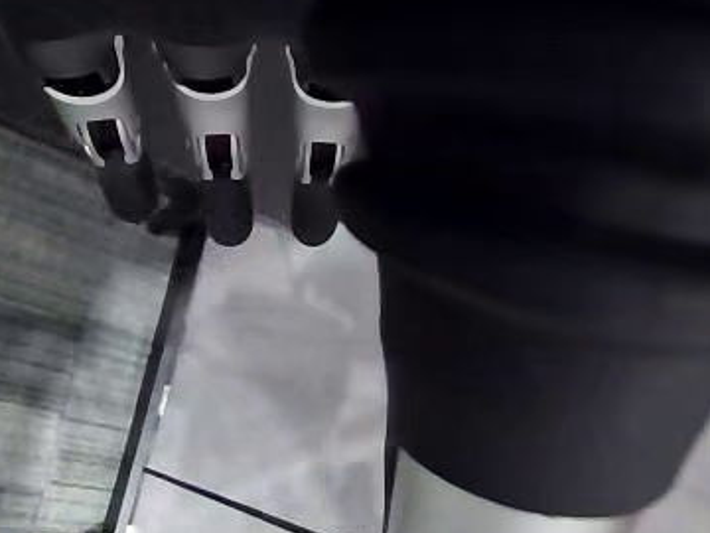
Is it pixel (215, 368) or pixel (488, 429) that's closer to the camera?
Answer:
pixel (488, 429)
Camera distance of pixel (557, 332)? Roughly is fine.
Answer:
55 mm
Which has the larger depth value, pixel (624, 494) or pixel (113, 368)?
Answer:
pixel (113, 368)
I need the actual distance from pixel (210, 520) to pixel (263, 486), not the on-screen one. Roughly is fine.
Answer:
88 mm
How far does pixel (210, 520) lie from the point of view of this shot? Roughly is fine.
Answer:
462 mm
